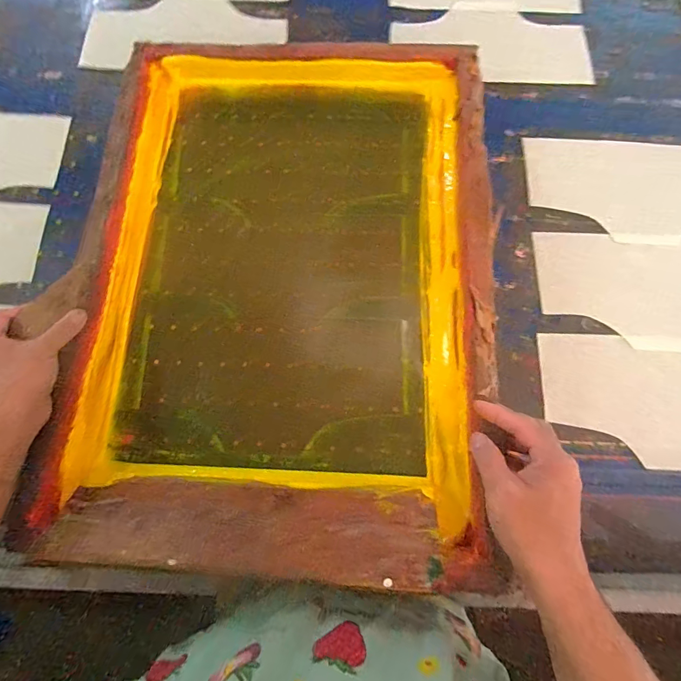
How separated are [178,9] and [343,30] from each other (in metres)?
0.291

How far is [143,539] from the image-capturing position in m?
0.383

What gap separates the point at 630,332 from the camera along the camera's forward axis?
1.779 feet

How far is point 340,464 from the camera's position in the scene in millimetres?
462

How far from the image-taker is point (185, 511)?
16.12 inches

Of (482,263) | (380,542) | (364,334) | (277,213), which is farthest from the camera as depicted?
(277,213)

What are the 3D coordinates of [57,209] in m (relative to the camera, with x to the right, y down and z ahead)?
(-0.407, -0.190, 0.536)

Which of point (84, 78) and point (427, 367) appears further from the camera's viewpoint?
point (84, 78)

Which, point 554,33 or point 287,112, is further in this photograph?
point 554,33

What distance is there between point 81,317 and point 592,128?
0.791 m

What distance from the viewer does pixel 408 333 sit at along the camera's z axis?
0.493 metres

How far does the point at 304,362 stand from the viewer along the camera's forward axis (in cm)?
49.4

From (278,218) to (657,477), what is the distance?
0.604m

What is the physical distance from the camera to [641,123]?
61.4 centimetres

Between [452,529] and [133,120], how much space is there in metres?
0.676

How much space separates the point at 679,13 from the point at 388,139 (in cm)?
61.4

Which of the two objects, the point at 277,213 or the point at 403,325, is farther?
the point at 277,213

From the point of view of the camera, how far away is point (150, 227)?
546mm

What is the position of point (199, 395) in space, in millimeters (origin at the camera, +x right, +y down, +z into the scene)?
(-180, 69, 493)

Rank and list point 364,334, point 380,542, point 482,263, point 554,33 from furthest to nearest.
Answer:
point 554,33, point 364,334, point 482,263, point 380,542

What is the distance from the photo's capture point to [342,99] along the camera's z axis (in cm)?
58.9

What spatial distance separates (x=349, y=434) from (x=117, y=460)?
11.09 inches

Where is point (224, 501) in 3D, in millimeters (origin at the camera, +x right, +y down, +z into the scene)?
(-125, 170, 421)
